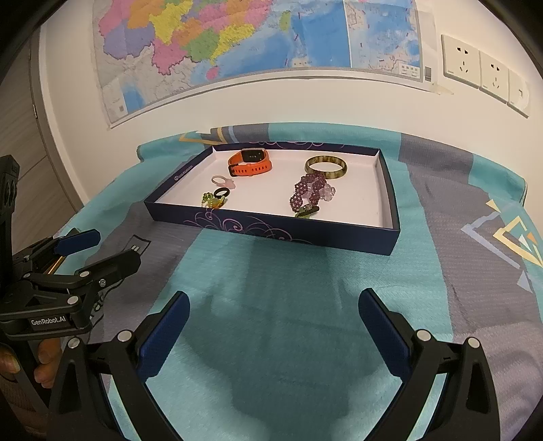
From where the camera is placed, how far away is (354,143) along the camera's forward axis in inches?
13.01

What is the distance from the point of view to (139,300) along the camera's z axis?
0.539 ft

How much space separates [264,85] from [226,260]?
345 millimetres

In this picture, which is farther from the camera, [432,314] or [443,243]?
[443,243]

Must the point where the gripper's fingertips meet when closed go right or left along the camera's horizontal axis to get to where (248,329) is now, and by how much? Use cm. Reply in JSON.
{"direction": "left", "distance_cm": 1.9}

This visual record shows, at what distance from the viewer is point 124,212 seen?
286 mm

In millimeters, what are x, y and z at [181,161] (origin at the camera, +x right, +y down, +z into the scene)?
(-208, -166, 417)

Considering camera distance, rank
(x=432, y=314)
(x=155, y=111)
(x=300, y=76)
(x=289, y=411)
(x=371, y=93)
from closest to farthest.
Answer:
1. (x=289, y=411)
2. (x=432, y=314)
3. (x=371, y=93)
4. (x=300, y=76)
5. (x=155, y=111)

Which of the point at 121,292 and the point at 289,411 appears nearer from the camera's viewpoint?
the point at 289,411

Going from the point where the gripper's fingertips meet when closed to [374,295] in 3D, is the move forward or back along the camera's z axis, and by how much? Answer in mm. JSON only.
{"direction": "back", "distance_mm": 36}

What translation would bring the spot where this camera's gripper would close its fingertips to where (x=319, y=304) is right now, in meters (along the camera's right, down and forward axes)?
(0.034, 0.015, 0.017)

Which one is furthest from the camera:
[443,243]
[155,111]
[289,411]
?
[155,111]

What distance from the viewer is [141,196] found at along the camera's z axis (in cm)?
31.8

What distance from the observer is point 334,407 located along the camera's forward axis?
9.0 cm

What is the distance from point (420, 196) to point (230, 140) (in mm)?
379

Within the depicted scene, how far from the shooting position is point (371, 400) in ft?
0.288

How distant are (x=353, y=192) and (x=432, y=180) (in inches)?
5.58

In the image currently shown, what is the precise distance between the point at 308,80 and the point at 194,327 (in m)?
0.406

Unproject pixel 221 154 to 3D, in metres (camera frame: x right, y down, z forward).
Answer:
(-0.097, -0.150, 0.361)

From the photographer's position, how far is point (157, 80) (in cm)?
36.0

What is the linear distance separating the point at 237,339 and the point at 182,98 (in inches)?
20.26

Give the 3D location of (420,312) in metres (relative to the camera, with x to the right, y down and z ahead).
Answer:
(0.114, 0.060, 0.123)

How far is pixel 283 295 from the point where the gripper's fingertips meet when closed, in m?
0.030

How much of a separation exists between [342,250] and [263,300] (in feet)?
0.269

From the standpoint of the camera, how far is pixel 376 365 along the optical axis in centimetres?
10.5

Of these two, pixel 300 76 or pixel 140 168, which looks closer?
pixel 300 76

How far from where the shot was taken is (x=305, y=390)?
0.102 meters
